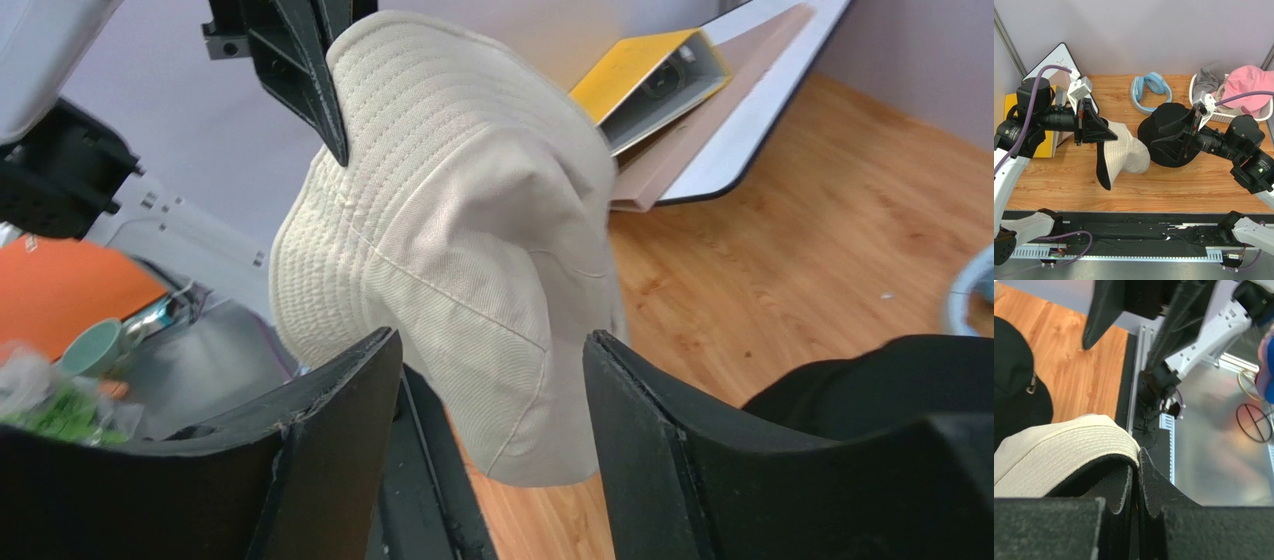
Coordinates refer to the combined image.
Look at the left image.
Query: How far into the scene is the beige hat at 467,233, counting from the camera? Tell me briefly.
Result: It's about 19.6 cm away.
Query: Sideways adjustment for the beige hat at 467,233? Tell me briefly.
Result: Something like 0.9 cm to the left.
